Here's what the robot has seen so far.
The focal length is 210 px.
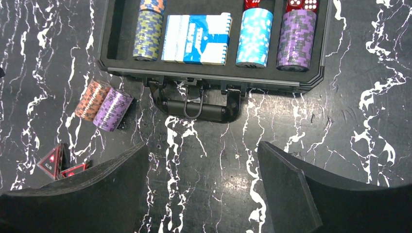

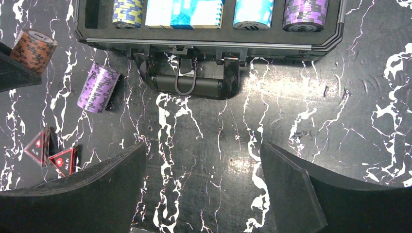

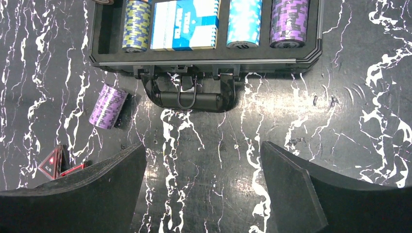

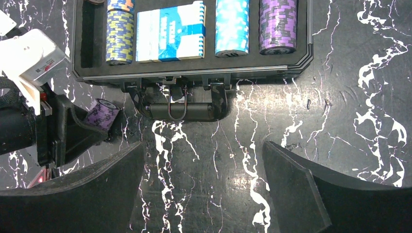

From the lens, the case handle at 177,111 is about thirty centimetres away.
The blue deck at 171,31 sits twenty-six centimetres from the camera.
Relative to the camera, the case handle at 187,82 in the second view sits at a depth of twenty-eight centimetres.
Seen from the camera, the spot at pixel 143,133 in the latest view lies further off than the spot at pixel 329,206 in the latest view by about twenty-seven centimetres.
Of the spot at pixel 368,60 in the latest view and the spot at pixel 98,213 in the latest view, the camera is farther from the spot at pixel 368,60 in the latest view.
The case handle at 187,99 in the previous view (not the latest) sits thirty-one centimetres from the camera.
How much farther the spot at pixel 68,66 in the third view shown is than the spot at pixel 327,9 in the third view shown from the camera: fourteen centimetres.
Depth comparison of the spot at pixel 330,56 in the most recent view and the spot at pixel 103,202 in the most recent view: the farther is the spot at pixel 330,56 in the most recent view.
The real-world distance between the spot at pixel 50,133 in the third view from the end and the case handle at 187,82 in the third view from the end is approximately twenty-nine centimetres.
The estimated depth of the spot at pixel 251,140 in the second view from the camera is twenty-eight centimetres.
